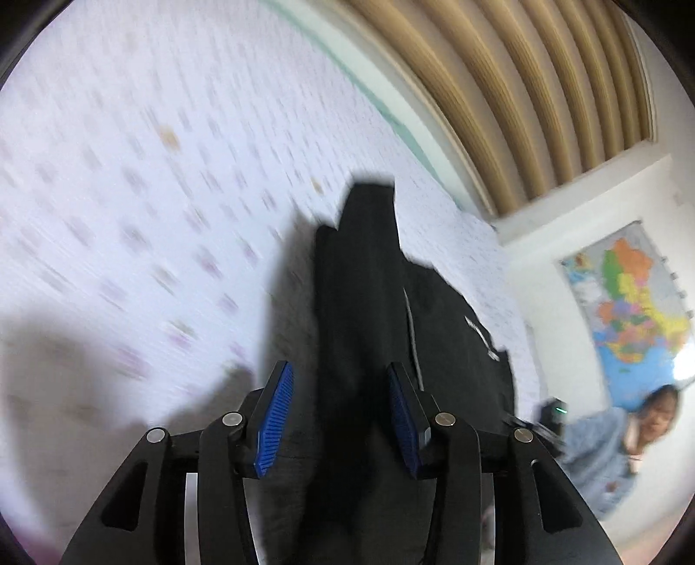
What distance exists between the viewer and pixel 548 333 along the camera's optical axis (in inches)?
38.18

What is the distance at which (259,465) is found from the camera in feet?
0.204

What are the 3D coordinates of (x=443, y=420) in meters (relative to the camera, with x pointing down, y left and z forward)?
(0.039, -0.031, 0.074)

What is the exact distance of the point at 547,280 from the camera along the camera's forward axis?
1045mm

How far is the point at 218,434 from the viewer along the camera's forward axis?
0.066 meters

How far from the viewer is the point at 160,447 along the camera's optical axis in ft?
0.182

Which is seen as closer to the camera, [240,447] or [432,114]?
[240,447]

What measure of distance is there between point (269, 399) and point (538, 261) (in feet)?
4.776

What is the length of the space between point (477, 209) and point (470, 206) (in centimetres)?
5.1

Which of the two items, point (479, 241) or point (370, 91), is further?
point (479, 241)

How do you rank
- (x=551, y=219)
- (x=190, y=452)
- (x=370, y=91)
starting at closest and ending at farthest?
(x=190, y=452)
(x=370, y=91)
(x=551, y=219)

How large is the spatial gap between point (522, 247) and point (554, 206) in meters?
0.297

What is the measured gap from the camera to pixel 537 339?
99.5 centimetres

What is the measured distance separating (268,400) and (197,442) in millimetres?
31

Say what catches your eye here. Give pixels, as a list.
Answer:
- coloured map (639, 304)
- white bedspread (130, 174)

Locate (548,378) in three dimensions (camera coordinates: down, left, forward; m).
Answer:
(0.366, -0.910, 0.893)

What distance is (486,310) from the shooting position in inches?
31.60

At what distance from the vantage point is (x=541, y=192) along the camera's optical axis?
101.2cm
